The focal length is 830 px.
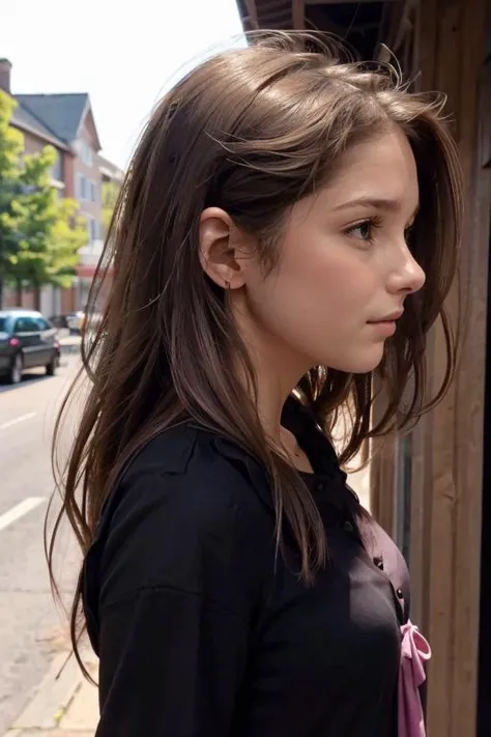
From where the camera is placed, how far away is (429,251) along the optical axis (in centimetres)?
144

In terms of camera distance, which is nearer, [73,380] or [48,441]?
[73,380]

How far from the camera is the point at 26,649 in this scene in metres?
4.50

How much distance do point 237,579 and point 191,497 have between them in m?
0.11

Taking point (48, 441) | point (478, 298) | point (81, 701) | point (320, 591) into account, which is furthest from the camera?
point (48, 441)

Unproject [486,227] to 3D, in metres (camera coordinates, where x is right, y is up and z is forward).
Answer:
(0.69, 0.41, 2.40)

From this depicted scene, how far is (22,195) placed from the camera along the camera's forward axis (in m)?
28.5

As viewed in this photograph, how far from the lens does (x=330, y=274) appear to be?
1123mm

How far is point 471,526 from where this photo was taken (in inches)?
96.7

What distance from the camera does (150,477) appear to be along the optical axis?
1.00 meters

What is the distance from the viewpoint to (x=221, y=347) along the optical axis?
116cm

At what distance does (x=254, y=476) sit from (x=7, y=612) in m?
4.41

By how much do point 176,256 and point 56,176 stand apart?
1719 inches

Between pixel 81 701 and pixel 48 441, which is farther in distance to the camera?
pixel 48 441

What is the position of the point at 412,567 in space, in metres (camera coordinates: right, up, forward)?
(0.56, -0.67, 2.81)

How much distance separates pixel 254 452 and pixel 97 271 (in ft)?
1.58

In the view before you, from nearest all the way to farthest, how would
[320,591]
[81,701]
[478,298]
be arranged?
[320,591] → [478,298] → [81,701]

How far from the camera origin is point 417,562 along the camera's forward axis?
270 centimetres

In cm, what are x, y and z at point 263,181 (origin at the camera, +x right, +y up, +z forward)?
(2, 25, 110)

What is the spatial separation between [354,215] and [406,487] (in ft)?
7.77

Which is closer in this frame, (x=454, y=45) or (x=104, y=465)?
(x=104, y=465)

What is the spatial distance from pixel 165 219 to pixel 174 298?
0.11 m

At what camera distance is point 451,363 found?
1489 millimetres
